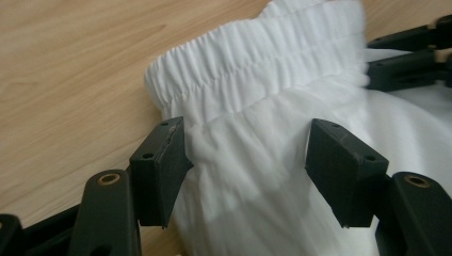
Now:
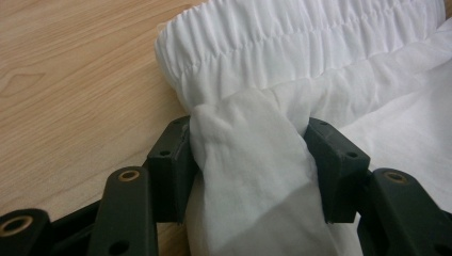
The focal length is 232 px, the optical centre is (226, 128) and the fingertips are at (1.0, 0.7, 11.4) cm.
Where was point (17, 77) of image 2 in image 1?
[13, 85]
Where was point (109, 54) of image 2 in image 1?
[95, 66]
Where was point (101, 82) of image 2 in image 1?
[88, 90]
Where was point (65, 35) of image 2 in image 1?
[56, 50]
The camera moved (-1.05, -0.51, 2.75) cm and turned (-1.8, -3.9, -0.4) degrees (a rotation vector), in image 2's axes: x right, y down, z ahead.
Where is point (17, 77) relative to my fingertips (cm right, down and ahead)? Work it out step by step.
Match in image 1: (13, 85)
Lens distortion: small
Without the rotation = (13, 85) rotated by (1.8, 3.9, 0.4) degrees = (40, 79)
Parallax in x = 40 - 17 = 23 px
Pixels from centre = 40 - 226 = -186 px
Depth = (focal length * move right - pixels from centre * move ahead) / parallax = (232 * (-1.05) - (-186) * 2.75) / 23 = (-243.6 - (-511.5)) / 23 = 267.9 / 23 = 11.6 cm
Right of the camera = (x - centre x) * depth / focal length = (17 - 226) * 11.6 / 232 = -10.5 cm
Down from the camera = (y - centre y) * depth / focal length = (77 - 128) * 11.6 / 232 = -2.6 cm
From the fingertips = (right, down, depth) - fingertips = (-10.5, -2.6, 11.6) - (1.0, 0.7, 11.4) = (-11.5, -3.3, 0.2) cm
Would the fingertips close on that exact spot? no
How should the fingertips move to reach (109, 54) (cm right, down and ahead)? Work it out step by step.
Match in image 1: (95, 66)
Lens distortion: small
Without the rotation = (95, 66) rotated by (1.8, 3.9, 0.4) degrees = (114, 60)
Parallax in y = 60 - 54 = 6 px, too small to triangulate
Estimated depth: about 12.9 cm
Right of the camera = (x - centre x) * depth / focal length = (109 - 226) * 12.9 / 232 = -6.5 cm
Down from the camera = (y - centre y) * depth / focal length = (54 - 128) * 12.9 / 232 = -4.1 cm
From the fingertips = (right, down, depth) - fingertips = (-6.5, -4.1, 12.9) - (1.0, 0.7, 11.4) = (-7.5, -4.8, 1.5) cm
Would the fingertips close on that exact spot? no
